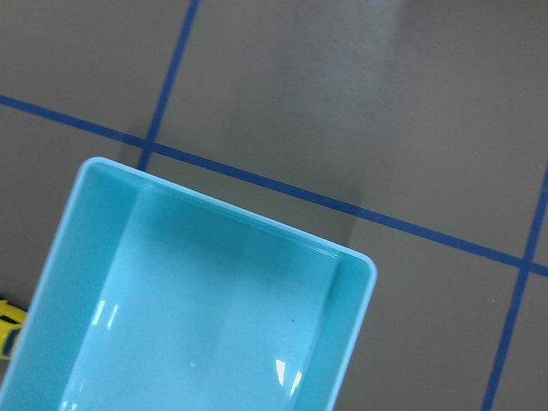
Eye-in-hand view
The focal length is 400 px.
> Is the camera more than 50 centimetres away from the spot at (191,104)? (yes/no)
No
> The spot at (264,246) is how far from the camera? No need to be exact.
It's roughly 41 centimetres from the lens.
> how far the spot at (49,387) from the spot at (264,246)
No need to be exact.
I get 24 centimetres.
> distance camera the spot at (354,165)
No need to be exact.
It's 41 centimetres away.
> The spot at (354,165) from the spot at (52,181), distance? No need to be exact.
It comes to 32 centimetres.
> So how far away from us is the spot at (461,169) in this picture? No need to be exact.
41 centimetres or so.
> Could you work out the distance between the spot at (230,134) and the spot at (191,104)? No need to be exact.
Around 5 centimetres.
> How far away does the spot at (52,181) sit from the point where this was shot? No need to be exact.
Close to 42 centimetres.
